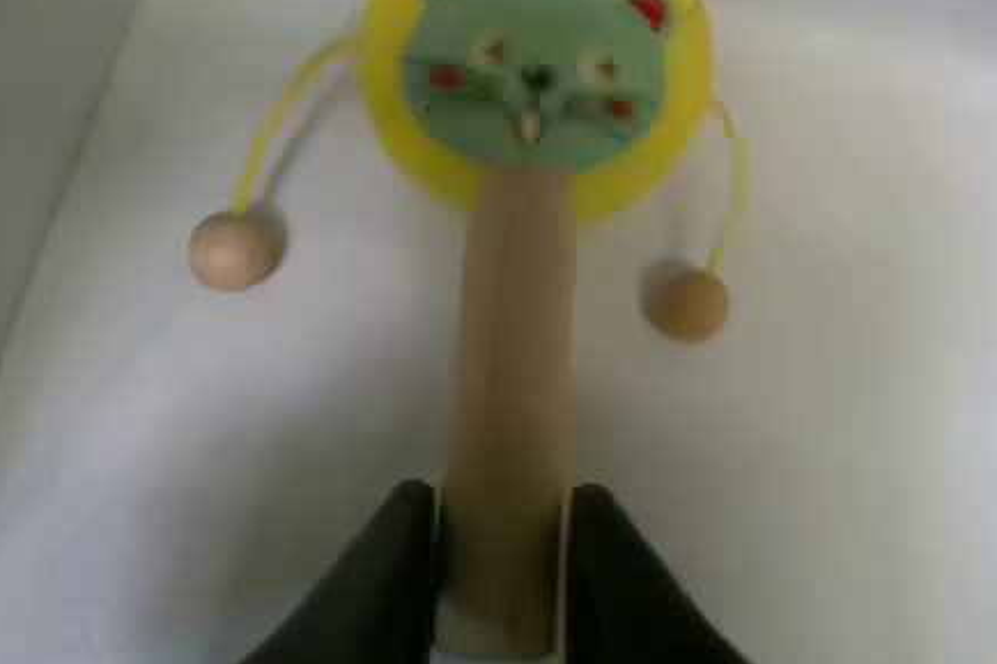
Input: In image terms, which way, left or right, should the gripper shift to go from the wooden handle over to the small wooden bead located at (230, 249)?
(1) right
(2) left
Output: (2) left
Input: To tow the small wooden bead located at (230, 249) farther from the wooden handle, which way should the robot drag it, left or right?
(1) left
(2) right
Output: (1) left
